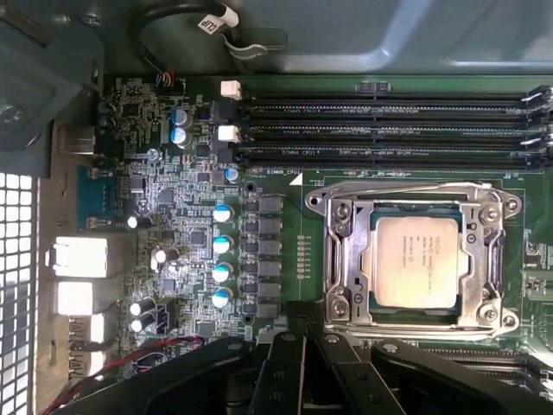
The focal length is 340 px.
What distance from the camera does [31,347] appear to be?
0.138m

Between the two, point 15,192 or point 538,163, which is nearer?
point 15,192

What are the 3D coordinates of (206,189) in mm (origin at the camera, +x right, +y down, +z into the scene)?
(-35, -11, 170)

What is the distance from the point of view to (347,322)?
16.2cm

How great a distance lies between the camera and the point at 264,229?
6.41 inches

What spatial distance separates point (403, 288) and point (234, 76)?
130 millimetres

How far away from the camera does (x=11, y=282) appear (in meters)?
0.128

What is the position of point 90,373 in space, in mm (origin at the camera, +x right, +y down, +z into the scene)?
(-89, 77, 160)

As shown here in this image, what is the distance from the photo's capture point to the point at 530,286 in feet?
0.530

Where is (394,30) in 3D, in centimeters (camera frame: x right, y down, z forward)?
(4.6, -7.1, 13.3)

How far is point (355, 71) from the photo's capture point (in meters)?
0.165

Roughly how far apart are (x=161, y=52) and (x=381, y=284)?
0.142 metres

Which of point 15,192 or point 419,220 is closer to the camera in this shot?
point 15,192

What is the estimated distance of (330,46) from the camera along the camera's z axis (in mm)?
149

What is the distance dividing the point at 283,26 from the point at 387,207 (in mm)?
91

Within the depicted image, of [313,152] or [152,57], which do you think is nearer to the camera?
[152,57]

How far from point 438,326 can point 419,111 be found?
0.334 ft

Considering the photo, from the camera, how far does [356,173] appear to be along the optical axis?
165 millimetres

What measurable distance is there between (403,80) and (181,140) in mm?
110

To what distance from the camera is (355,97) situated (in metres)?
0.163

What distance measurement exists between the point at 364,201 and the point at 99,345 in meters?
0.141
